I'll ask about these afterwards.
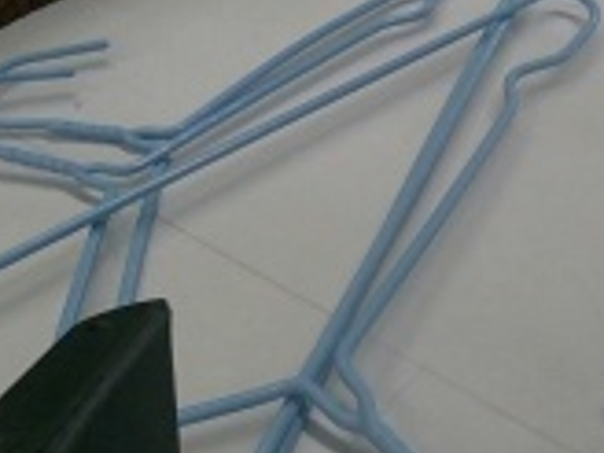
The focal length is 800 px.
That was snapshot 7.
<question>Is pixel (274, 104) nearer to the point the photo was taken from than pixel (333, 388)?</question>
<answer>no</answer>
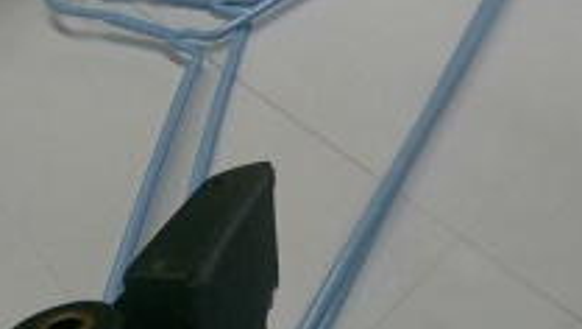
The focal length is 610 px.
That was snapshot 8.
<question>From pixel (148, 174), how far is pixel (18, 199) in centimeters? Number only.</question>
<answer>5.0</answer>
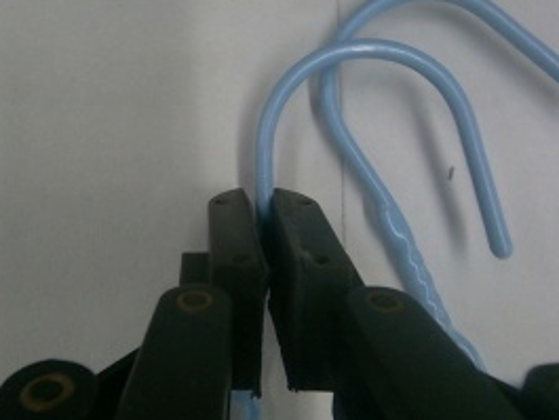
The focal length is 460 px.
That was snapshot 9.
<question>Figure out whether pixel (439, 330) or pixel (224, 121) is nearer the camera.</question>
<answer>pixel (439, 330)</answer>
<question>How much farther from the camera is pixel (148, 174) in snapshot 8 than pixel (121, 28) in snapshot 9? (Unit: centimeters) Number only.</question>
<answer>11.4</answer>
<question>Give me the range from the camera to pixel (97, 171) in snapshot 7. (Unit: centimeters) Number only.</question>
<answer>30.1</answer>
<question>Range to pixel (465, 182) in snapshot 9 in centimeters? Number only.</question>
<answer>12.0</answer>
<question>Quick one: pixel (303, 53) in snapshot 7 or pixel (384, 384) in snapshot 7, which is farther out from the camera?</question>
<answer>pixel (303, 53) in snapshot 7</answer>
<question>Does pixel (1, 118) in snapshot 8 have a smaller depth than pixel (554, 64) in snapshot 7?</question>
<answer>yes</answer>
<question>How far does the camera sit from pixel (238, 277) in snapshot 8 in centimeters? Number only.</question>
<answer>8.2</answer>
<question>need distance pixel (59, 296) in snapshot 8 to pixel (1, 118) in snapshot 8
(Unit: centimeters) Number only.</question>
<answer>9.7</answer>
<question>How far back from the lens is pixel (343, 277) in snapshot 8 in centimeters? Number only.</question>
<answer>17.6</answer>
